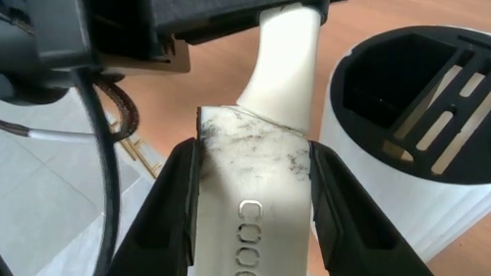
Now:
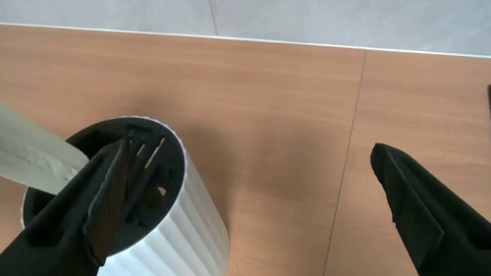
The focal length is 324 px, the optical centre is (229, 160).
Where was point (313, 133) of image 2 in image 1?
out of view
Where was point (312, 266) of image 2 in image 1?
out of view
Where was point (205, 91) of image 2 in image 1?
hidden
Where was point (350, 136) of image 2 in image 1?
out of view
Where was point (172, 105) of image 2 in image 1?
hidden
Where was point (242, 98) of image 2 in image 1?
hidden
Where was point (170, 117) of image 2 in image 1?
hidden
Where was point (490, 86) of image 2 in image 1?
out of view
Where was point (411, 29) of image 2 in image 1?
out of view
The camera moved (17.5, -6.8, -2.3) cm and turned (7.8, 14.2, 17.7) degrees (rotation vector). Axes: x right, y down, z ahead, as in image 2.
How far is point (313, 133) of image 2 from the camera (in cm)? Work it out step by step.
In image 1: out of view, so can't triangulate
Depth by eye ≈ 51.7 cm
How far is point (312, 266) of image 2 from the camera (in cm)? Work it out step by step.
In image 1: out of view, so can't triangulate
Depth by eye ≈ 38.9 cm
